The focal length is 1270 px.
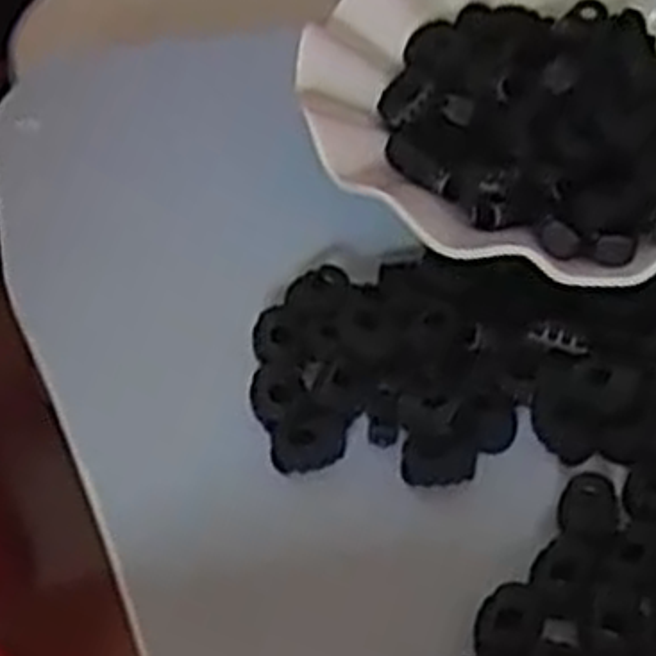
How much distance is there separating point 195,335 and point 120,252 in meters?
0.048

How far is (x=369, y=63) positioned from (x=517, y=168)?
10.9 cm

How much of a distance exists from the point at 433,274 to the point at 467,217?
0.077ft

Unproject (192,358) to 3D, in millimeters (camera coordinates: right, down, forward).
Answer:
(-61, 14, 582)

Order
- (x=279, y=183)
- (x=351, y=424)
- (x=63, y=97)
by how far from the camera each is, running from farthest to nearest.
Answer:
(x=63, y=97), (x=279, y=183), (x=351, y=424)

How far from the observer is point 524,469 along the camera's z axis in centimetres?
36.5

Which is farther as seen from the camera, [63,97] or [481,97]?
[63,97]

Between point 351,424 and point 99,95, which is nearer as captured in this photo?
point 351,424

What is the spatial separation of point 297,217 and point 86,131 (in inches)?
4.24

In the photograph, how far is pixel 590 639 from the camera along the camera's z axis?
317 mm

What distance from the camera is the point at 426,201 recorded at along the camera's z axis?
1.398ft

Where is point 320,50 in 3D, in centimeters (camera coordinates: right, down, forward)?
(-0.2, -10.1, 48.5)

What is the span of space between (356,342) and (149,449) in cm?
25.3

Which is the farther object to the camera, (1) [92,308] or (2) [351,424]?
(1) [92,308]

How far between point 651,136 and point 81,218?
0.882 feet

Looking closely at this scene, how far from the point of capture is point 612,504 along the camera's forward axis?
34.9 cm

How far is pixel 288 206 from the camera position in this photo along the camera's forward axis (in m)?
0.500

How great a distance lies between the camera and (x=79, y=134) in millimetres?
554

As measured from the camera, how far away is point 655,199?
396 millimetres

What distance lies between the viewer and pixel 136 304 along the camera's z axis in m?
0.584

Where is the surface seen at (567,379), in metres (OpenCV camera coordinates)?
(0.071, 0.015, 0.376)

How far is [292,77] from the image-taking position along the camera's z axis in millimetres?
459

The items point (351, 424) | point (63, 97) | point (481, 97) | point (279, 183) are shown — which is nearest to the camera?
point (351, 424)
